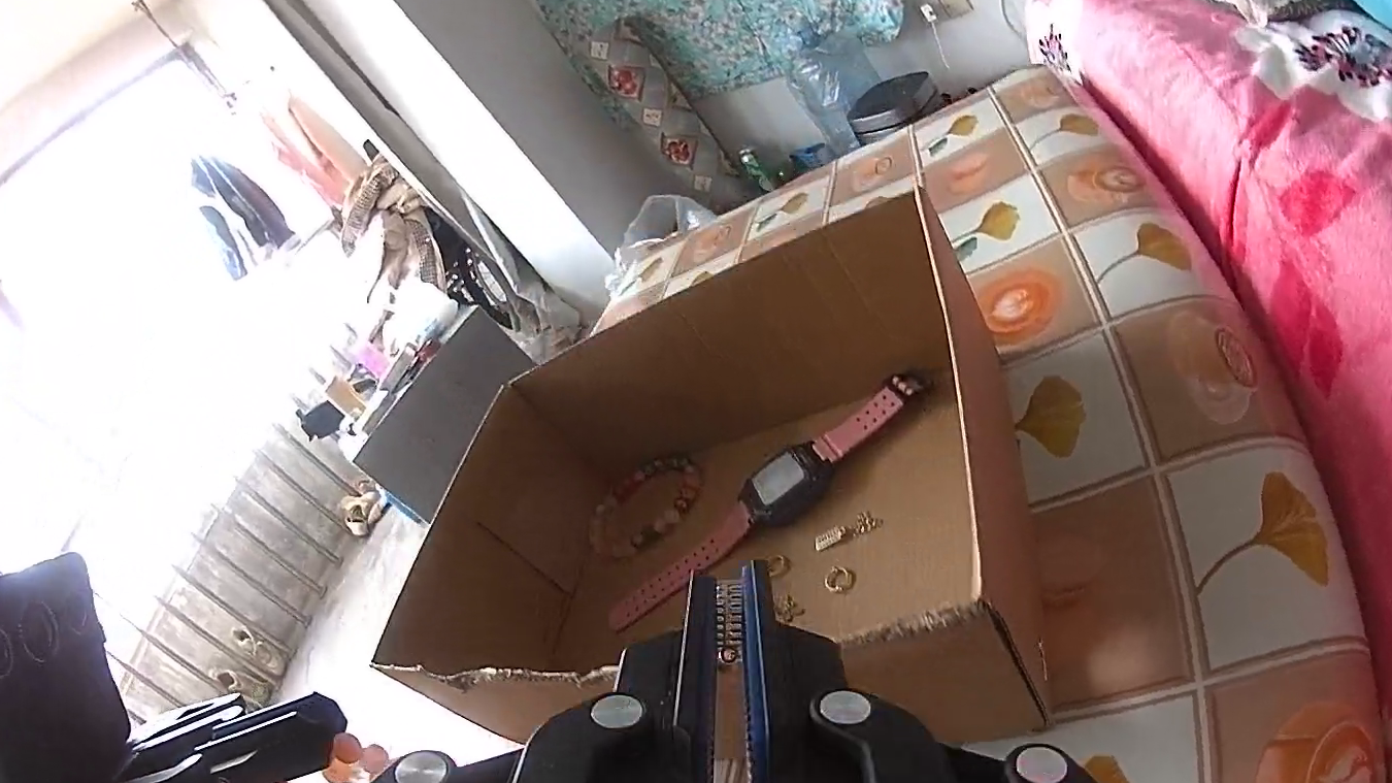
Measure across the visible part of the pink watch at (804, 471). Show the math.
True size ≈ 23.4 cm
Opposite edges: (609, 624), (924, 379)
Apparent size = sqrt((924 - 609)^2 + (624 - 379)^2) = 399 px
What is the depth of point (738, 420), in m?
0.411
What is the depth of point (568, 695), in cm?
21.3
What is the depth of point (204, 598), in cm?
174.4
